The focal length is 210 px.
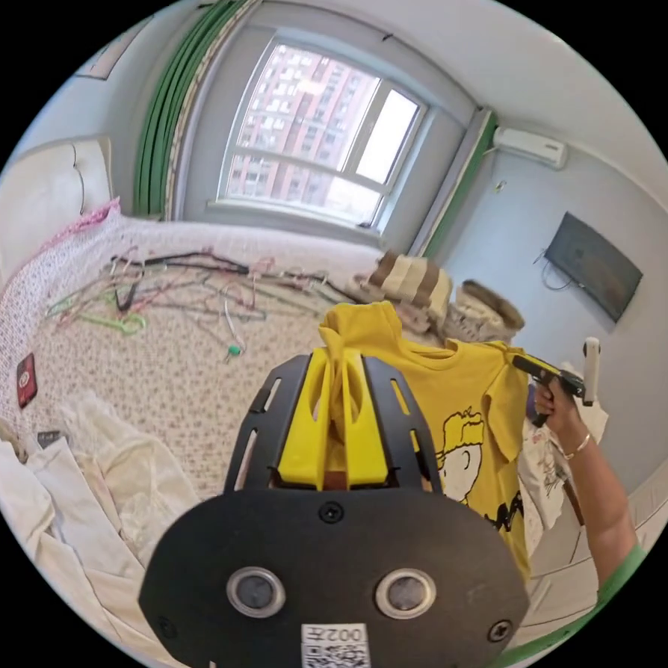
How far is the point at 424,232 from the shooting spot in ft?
7.697

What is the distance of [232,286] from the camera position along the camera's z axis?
25.72 inches

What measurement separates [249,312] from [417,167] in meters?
2.582

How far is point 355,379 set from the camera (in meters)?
0.100

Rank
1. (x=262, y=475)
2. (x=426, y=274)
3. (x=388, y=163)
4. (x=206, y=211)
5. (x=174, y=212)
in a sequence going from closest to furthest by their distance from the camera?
1. (x=262, y=475)
2. (x=426, y=274)
3. (x=174, y=212)
4. (x=206, y=211)
5. (x=388, y=163)

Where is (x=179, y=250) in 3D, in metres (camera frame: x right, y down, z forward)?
(-0.628, -0.348, 0.694)

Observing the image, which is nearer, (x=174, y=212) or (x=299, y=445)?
(x=299, y=445)

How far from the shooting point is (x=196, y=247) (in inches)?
29.41

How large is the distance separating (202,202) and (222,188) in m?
0.247

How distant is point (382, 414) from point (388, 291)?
0.775 meters

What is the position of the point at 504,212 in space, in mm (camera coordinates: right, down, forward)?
(1909, -1418, 1687)

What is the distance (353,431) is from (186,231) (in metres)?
1.228

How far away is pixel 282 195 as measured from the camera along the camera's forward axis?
1898 mm

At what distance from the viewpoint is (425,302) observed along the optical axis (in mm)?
772

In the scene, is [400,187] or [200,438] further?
[400,187]

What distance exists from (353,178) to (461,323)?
2.127m

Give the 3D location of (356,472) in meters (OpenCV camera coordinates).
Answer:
(0.007, 0.045, 0.059)

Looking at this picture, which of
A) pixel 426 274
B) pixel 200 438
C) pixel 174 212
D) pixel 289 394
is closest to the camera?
pixel 289 394

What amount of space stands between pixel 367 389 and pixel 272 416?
4.2 cm

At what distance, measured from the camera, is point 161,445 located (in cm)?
23.8

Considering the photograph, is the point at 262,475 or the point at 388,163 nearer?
the point at 262,475

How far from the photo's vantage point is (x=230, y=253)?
2.560 ft

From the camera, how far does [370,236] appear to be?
88.70 inches
